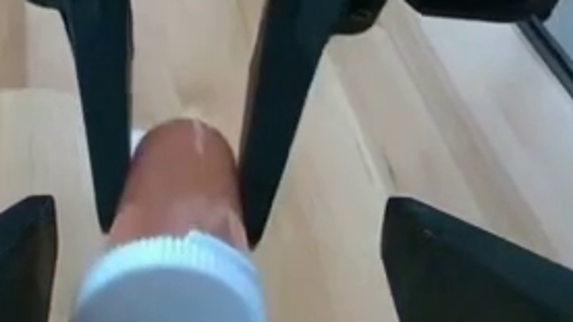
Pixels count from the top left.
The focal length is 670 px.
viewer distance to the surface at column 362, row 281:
291mm
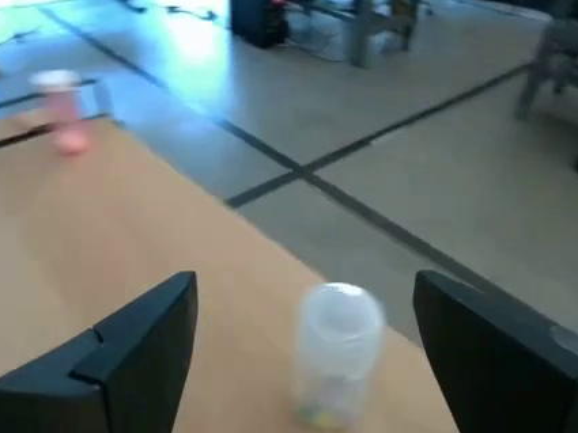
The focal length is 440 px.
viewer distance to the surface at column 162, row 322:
77mm
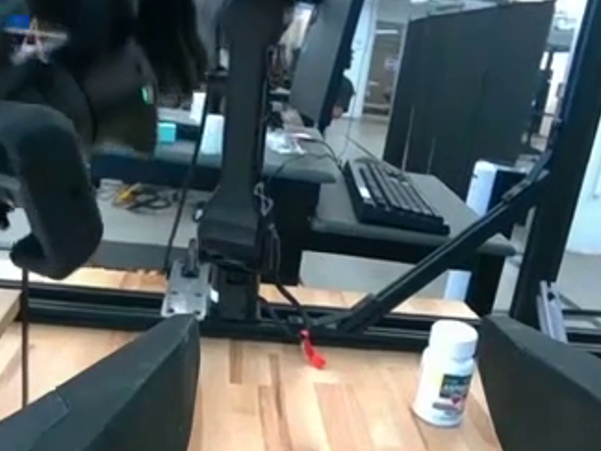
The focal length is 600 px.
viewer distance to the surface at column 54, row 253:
203mm
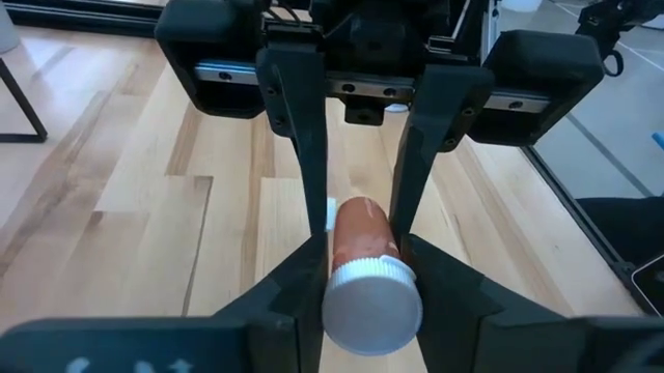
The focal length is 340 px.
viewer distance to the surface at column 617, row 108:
2515mm
